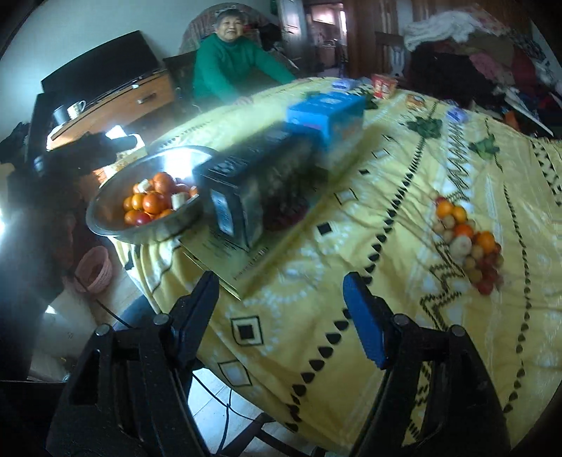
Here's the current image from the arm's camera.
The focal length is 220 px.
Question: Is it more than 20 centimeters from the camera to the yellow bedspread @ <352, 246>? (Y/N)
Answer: Y

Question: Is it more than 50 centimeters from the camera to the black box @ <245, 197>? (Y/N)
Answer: N

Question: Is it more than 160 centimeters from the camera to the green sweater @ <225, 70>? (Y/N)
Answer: N

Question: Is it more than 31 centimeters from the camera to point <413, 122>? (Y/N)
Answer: Y

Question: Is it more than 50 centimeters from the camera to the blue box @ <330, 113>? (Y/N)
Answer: N

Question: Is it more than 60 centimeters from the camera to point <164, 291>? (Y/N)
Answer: N

